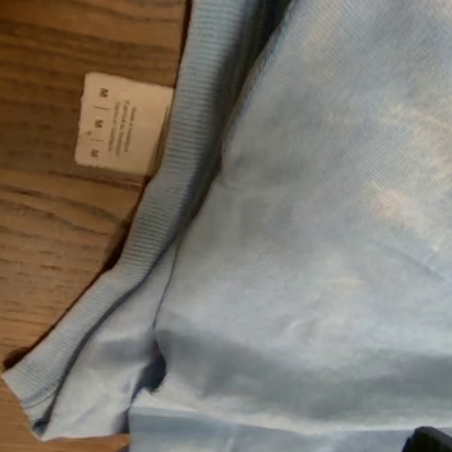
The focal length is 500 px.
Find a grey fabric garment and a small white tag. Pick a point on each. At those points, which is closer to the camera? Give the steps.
Grey fabric garment: at (401, 283), depth ≈ 18.4 cm
Small white tag: at (127, 105), depth ≈ 13.7 cm
Depths: 13.7 < 18.4
Closer to the camera: small white tag
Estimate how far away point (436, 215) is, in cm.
16.7
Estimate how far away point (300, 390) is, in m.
0.216
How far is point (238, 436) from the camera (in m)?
0.233
